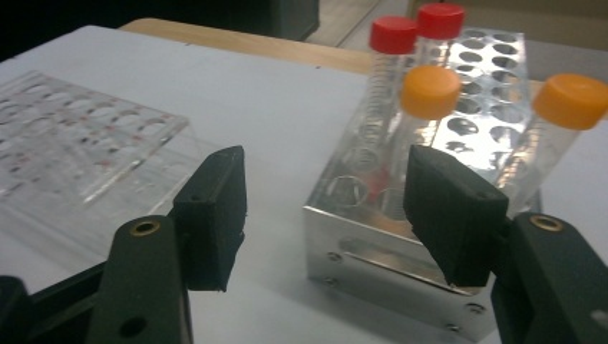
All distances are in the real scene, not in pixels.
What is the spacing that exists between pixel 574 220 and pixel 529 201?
126 mm

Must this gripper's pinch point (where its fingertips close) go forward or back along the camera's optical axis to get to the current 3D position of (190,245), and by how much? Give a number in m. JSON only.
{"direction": "back", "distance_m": 0.039}

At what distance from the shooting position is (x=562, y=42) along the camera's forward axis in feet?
3.874

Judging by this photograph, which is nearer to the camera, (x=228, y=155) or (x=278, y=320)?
(x=228, y=155)

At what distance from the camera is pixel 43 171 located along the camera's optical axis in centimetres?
17.4

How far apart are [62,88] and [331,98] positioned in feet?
0.780

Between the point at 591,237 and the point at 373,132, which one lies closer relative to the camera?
the point at 373,132

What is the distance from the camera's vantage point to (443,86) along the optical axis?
0.368ft

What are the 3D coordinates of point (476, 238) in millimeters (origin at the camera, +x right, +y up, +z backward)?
(41, -16, -73)

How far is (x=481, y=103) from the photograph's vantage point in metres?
0.197

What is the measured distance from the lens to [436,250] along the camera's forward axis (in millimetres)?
85

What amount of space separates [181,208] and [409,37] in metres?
0.120

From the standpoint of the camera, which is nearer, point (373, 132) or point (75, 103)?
point (373, 132)

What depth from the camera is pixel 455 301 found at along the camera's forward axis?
0.147 meters

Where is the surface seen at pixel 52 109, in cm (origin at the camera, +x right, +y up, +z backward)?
(-17.4, 4.3, -21.4)

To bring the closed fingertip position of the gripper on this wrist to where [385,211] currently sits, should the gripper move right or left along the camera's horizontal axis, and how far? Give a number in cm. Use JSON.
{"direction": "right", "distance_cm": 2.8}

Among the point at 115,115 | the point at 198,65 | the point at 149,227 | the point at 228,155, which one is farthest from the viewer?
the point at 198,65

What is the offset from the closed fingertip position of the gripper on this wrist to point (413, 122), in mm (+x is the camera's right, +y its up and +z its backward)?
(34, 26, -9)

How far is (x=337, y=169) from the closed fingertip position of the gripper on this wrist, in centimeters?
5.0

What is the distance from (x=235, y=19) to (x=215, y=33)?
0.970m

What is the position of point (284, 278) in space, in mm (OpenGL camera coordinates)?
(-12, -68, -198)

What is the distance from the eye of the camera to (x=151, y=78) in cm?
38.0

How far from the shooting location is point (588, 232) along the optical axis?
0.708 ft

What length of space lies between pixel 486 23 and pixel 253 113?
4.351 feet

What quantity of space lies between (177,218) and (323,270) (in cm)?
12.6

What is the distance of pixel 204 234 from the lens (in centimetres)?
7.2

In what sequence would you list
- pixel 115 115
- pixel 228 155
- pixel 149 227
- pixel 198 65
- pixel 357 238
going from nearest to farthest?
1. pixel 149 227
2. pixel 228 155
3. pixel 357 238
4. pixel 115 115
5. pixel 198 65
